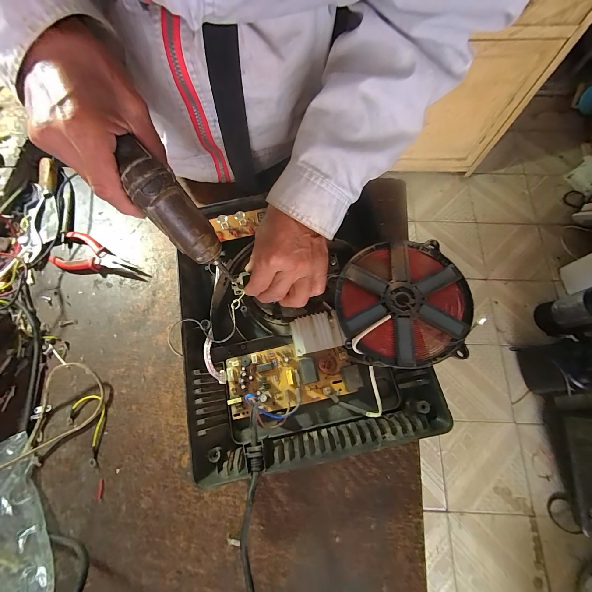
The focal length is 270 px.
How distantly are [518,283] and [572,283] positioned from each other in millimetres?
156

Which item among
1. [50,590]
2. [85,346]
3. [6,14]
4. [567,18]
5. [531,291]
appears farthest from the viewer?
[531,291]

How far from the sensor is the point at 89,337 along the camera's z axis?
0.383 m

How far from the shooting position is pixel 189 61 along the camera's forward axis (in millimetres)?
259

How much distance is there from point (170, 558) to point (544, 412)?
3.899 feet

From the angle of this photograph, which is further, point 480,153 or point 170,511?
point 480,153

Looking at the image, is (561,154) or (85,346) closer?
(85,346)

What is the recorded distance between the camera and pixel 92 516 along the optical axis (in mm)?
312

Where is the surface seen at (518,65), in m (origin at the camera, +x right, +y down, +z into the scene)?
(0.715, -0.739, 0.880)

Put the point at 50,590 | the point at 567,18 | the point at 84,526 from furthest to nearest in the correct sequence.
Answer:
the point at 567,18 → the point at 84,526 → the point at 50,590

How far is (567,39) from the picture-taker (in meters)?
0.792

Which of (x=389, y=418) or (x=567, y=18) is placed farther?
(x=567, y=18)

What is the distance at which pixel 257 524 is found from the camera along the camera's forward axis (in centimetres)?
30.0

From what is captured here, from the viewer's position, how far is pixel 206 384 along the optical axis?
12.66 inches

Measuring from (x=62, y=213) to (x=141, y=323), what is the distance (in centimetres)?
24.2

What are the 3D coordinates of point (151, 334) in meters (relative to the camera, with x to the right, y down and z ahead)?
(-0.201, 0.054, 0.382)

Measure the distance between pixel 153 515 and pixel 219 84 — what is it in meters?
0.470

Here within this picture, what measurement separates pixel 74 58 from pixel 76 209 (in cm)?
33.3

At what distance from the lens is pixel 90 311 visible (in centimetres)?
39.7

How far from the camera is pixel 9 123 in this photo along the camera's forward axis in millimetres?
481

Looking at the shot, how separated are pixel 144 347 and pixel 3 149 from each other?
0.434 m

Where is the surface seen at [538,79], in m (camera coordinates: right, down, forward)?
(0.786, -0.703, 0.889)

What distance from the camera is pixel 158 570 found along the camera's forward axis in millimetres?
295
